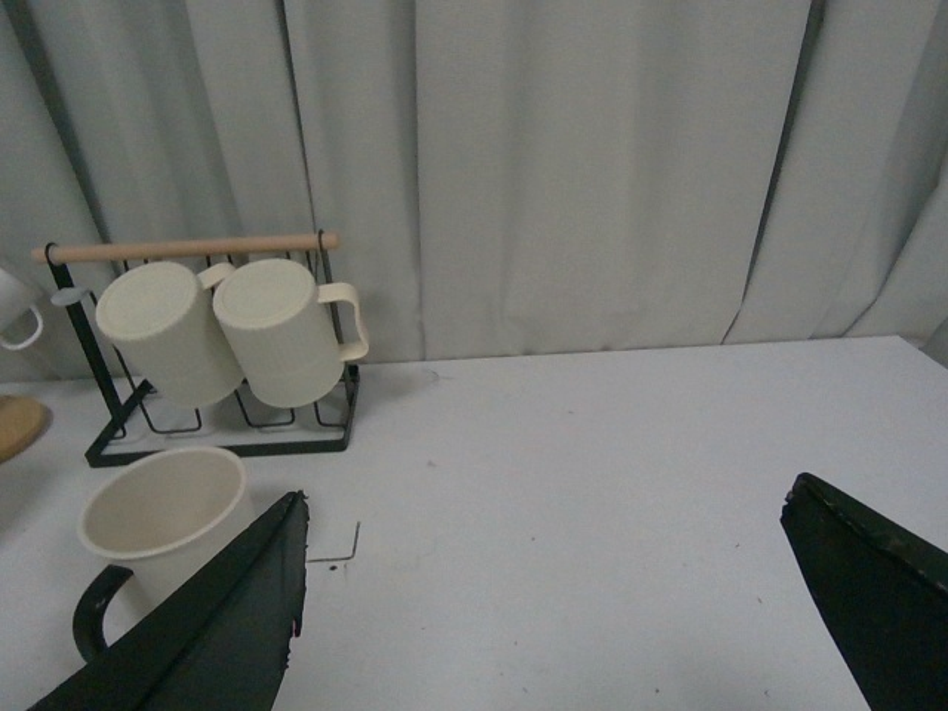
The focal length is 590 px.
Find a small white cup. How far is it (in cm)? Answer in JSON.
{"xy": [175, 504], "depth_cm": 39.6}
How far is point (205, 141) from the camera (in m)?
0.497
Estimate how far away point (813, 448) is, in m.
0.512
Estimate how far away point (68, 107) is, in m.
0.487
